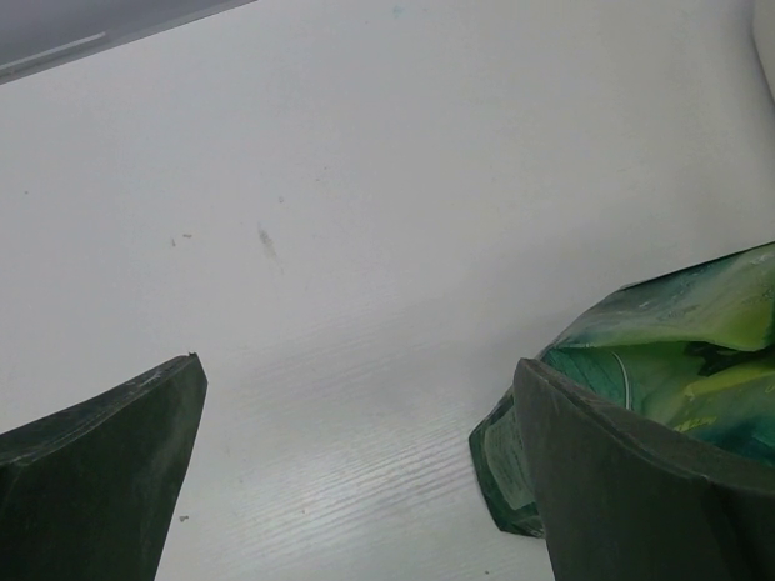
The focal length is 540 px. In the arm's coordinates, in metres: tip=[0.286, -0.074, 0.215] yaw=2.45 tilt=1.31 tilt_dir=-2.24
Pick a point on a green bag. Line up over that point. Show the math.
Green bag: at (743, 349)
Going straight down, the gripper lands at: (408, 468)
Error right in the picture ≈ 0.106 m
Error up in the picture ≈ 0.004 m
Picture right, in the arm's axes = (cos(yaw), sin(yaw)) = (cos(2.45), sin(2.45)) = (-0.770, 0.638)
Picture up, in the arm's axes = (-sin(yaw), cos(yaw)) = (-0.638, -0.770)
Move = error right · picture right + error up · picture up = 0.106 · (-0.770, 0.638) + 0.004 · (-0.638, -0.770) = (-0.084, 0.065) m
Goal = tip + move = (0.286, -0.074) + (-0.084, 0.065) = (0.202, -0.009) m
Length of the move = √((-0.084)² + 0.065²) = 0.106 m
Lined up to begin with (within 0.02 m)? 0.106 ≥ 0.02, so no
